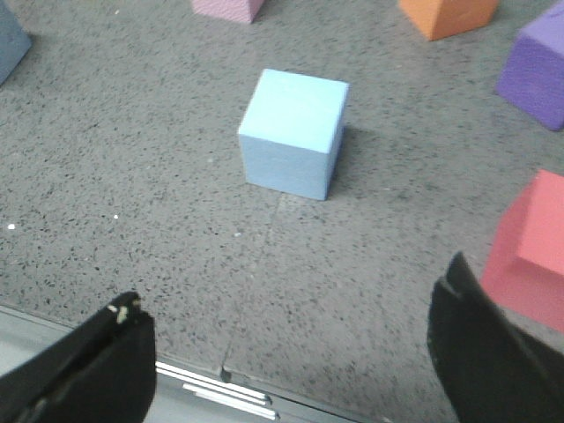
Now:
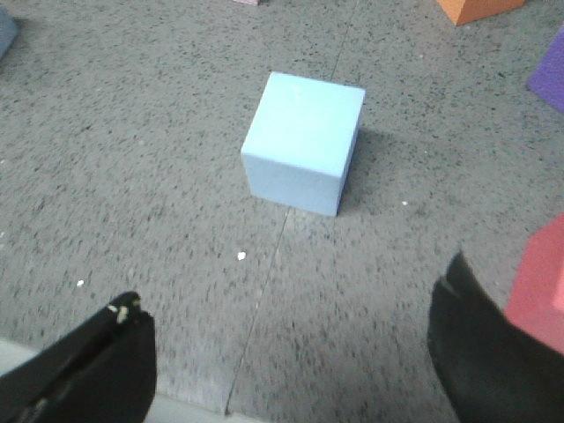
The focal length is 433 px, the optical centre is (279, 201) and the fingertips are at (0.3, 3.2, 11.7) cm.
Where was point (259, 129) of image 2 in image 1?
[254, 115]
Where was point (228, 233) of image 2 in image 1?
[225, 215]
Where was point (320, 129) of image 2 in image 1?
[308, 114]
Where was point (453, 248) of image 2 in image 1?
[432, 227]
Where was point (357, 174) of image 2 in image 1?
[343, 164]
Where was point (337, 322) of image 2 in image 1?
[327, 291]
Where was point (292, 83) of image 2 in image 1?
[283, 77]
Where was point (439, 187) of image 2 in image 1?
[418, 175]
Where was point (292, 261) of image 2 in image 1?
[284, 238]
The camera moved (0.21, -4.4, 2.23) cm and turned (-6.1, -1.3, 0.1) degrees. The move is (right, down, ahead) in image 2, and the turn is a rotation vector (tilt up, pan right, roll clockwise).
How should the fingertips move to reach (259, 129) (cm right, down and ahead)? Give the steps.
In image 1: (254, 115)
Lens distortion: small
With the camera's turn undone = (254, 115) rotated by (6.1, 1.3, -0.1) degrees = (263, 66)
Shift in y = 66 - 129 = -63 px
Pixels from centre = 66 - 201 = -135 px
Depth = (focal length × move down - pixels from centre × move ahead) / shift = (433 × (-4.4) - (-135) × 2.23) / (-63) = (-1905.2 - (-301.05)) / (-63) = -1604.15 / (-63) = 25.5 cm
Right of the camera = (x - centre x) × depth / focal length = (259 - 279) × 25.5 / 433 = -1.2 cm
Down from the camera = (y - centre y) × depth / focal length = (129 - 201) × 25.5 / 433 = -4.2 cm
From the fingertips = (right, down, depth) - fingertips = (-1.2, -4.2, 25.5) - (0.3, 3.2, 11.7) = (-1.5, -7.4, 13.8) cm
Between the fingers? no
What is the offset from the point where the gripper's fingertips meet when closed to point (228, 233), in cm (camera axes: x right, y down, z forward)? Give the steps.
In image 1: (225, 215)
Lens distortion: small
With the camera's turn undone = (225, 215) rotated by (6.1, 1.3, -0.1) degrees = (235, 169)
Shift in y = 169 - 233 = -64 px
Pixels from centre = 169 - 201 = -32 px
Depth = (focal length × move down - pixels from centre × move ahead) / shift = (433 × (-4.4) - (-32) × 2.23) / (-64) = (-1905.2 - (-71.36)) / (-64) = -1833.84 / (-64) = 28.7 cm
Right of the camera = (x - centre x) × depth / focal length = (228 - 279) × 28.7 / 433 = -3.4 cm
Down from the camera = (y - centre y) × depth / focal length = (233 - 201) × 28.7 / 433 = 2.1 cm
From the fingertips = (right, down, depth) - fingertips = (-3.4, 2.1, 28.7) - (0.3, 3.2, 11.7) = (-3.7, -1.1, 17.0) cm
Between the fingers? no
